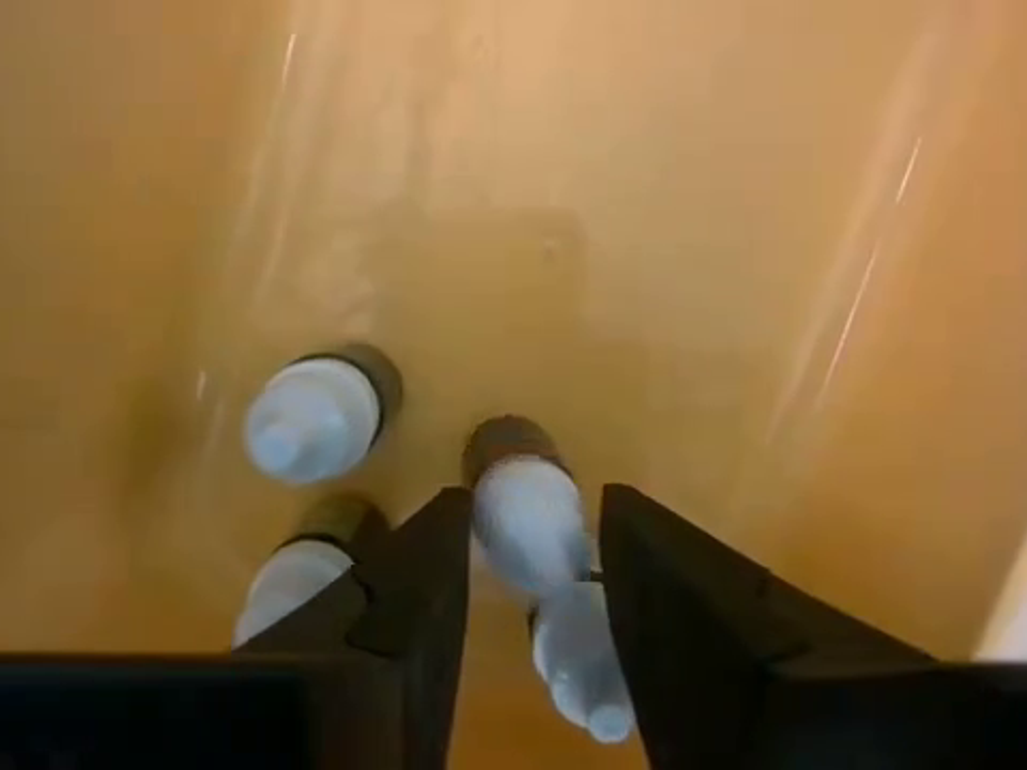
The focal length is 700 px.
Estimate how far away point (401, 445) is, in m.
0.134
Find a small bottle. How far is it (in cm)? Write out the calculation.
Location: (326, 407)
Edges: (274, 376), (368, 447)
Span in pixels = √((368 - 274)² + (447 - 376)²) = 118 px
Physical span ≈ 1.7 cm
Distance from the camera = focal length × physical span / span in pixels = 700 × 1.7 / 118 = 10.1 cm
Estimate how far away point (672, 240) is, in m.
0.128
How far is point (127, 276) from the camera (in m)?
0.113
